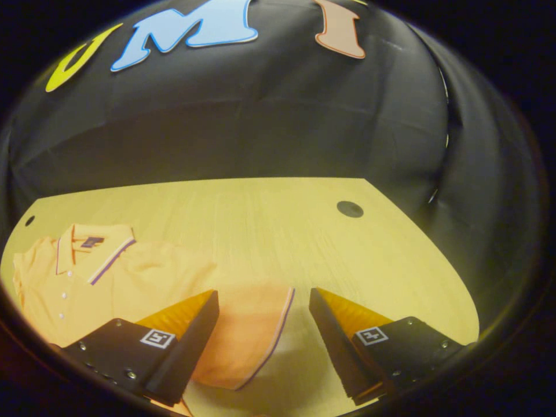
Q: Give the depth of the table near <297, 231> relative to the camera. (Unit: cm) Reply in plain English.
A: 25.3 centimetres from the camera.
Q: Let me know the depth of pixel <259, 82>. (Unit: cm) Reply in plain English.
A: That's 28.9 centimetres.
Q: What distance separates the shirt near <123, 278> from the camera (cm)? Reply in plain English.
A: It's about 14.6 centimetres away.
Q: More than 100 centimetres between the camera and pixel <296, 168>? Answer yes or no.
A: no
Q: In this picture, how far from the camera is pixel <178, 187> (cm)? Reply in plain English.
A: It's about 33.7 centimetres away.
